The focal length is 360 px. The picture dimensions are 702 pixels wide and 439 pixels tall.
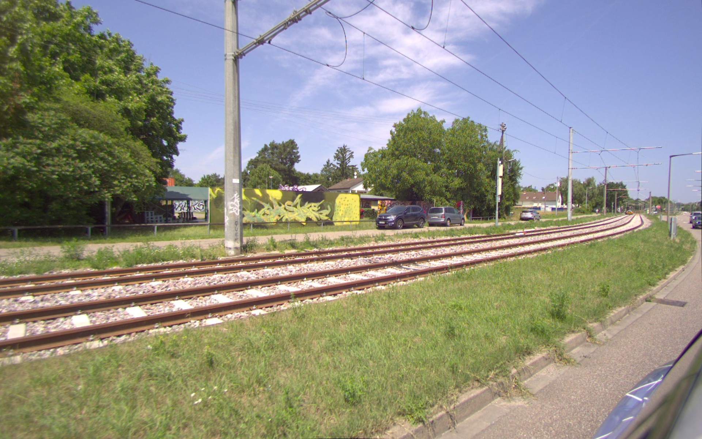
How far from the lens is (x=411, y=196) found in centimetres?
4946

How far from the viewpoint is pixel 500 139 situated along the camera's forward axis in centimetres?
4554

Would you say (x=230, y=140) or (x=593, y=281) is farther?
(x=230, y=140)

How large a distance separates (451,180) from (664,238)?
26.3m

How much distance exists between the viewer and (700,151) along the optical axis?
144ft

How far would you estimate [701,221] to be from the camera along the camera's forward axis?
1680 inches

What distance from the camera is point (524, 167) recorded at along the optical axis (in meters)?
45.4

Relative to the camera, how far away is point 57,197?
1534cm

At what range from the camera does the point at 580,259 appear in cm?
879

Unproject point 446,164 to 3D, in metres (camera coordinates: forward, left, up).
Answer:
(44.84, -12.39, 5.99)

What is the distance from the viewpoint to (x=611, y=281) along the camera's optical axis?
689 cm

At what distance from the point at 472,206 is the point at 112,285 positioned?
137ft

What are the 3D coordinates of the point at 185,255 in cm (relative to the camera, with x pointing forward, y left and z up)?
(1009, 448, -107)

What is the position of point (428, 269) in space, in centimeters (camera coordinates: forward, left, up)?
(818, -185, -118)

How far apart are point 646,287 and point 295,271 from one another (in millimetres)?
7277

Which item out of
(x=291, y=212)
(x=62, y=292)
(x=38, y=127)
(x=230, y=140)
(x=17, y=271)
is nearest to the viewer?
(x=62, y=292)

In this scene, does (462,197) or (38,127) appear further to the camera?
(462,197)

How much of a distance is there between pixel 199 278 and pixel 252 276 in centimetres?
110

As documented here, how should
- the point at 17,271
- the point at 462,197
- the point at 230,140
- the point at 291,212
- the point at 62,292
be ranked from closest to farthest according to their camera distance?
1. the point at 62,292
2. the point at 17,271
3. the point at 230,140
4. the point at 291,212
5. the point at 462,197

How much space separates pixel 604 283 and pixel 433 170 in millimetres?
36362

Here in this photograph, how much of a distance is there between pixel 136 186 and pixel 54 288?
38.0 ft

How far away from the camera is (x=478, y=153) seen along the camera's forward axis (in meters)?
41.1

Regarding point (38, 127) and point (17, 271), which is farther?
point (38, 127)
